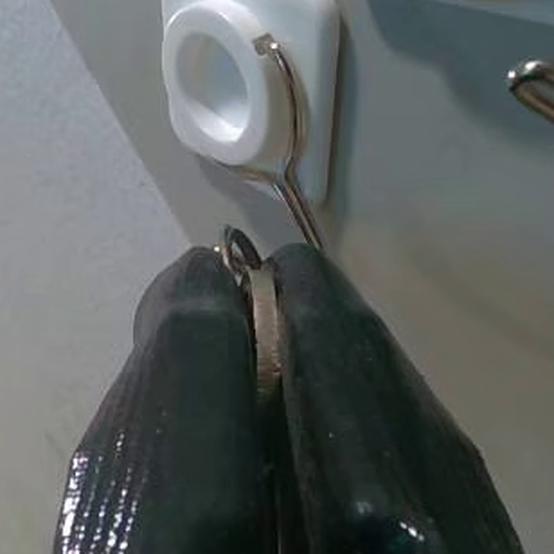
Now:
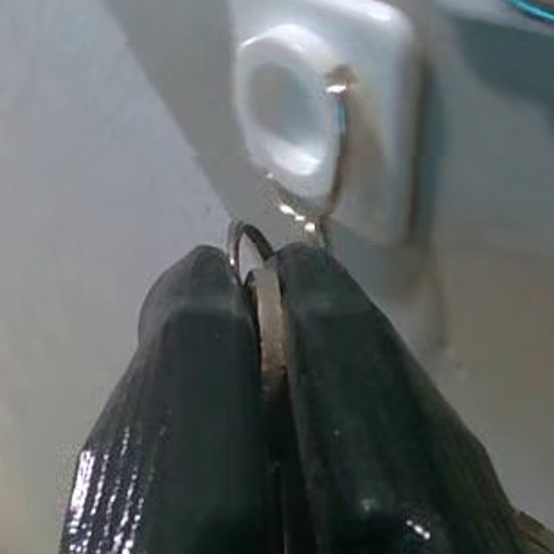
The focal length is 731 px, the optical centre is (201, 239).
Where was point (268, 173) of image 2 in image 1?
[193, 143]
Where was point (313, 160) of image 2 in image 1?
[238, 128]
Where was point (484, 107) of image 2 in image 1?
[391, 73]
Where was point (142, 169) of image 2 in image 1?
[83, 149]
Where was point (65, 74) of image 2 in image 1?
[6, 57]
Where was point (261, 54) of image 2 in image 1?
[190, 28]
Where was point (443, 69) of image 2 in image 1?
[355, 38]
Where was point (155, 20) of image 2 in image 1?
[92, 0]
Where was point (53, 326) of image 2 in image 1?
out of view
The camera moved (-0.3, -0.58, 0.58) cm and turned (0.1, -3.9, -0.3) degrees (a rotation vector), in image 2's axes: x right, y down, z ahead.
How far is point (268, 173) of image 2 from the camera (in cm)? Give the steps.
In image 1: (193, 143)
Lens distortion: small
With the camera's turn undone = (193, 143) rotated by (-0.1, 3.9, 0.3) degrees = (243, 144)
Shift in y = 144 - 173 = -29 px
Pixels from centre = 144 - 239 = -95 px
Depth = (focal length * move down - pixels from centre * move ahead) / shift = (731 * (-0.58) - (-95) * 0.58) / (-29) = (-423.98 - (-55.1)) / (-29) = -368.88 / (-29) = 12.7 cm
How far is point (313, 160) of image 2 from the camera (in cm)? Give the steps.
In image 1: (238, 128)
Lens distortion: small
With the camera's turn undone = (238, 128) rotated by (-0.1, 3.9, 0.3) degrees = (289, 129)
Shift in y = 129 - 160 = -31 px
Pixels from centre = 129 - 239 = -110 px
Depth = (focal length * move down - pixels from centre * move ahead) / shift = (731 * (-0.58) - (-110) * 0.58) / (-31) = (-423.98 - (-63.8)) / (-31) = -360.18 / (-31) = 11.6 cm
